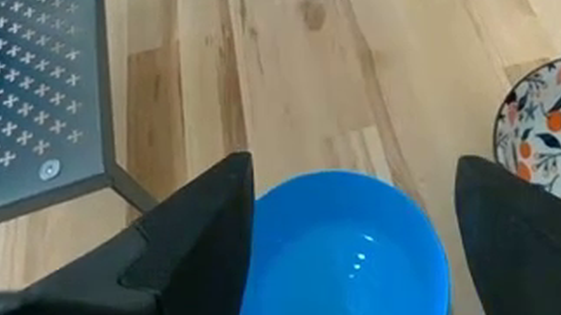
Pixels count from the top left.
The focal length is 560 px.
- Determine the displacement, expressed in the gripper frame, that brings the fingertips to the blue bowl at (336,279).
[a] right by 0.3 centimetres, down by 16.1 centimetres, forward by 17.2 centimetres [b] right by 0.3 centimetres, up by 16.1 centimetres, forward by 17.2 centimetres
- a
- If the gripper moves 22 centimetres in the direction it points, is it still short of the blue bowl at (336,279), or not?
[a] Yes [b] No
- b
